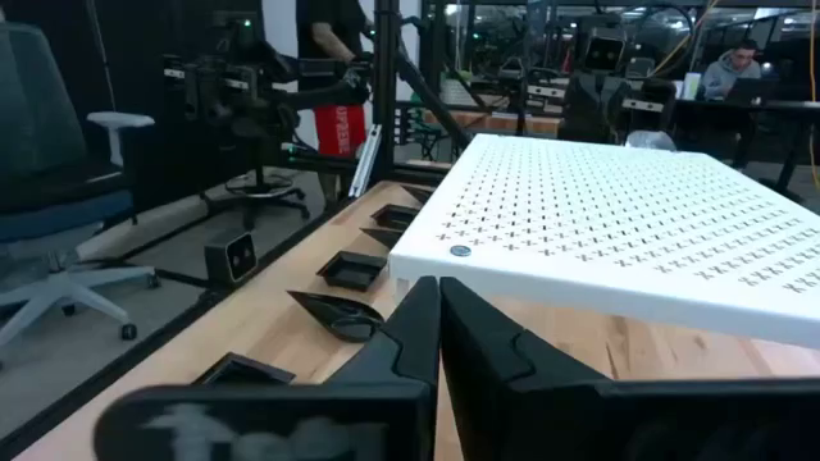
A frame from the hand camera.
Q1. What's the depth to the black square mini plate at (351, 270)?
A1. Roughly 18.1in.

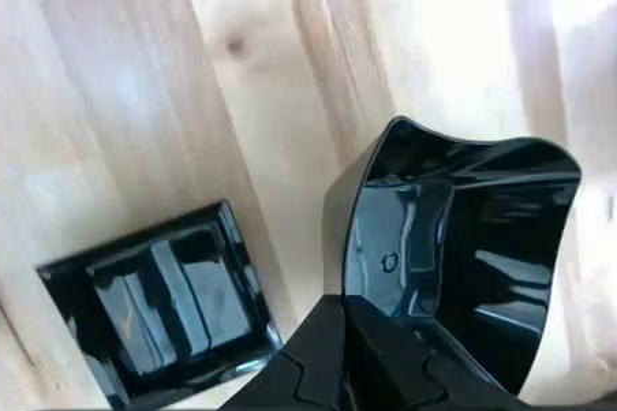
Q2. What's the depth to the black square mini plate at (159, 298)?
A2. Roughly 6.2in.

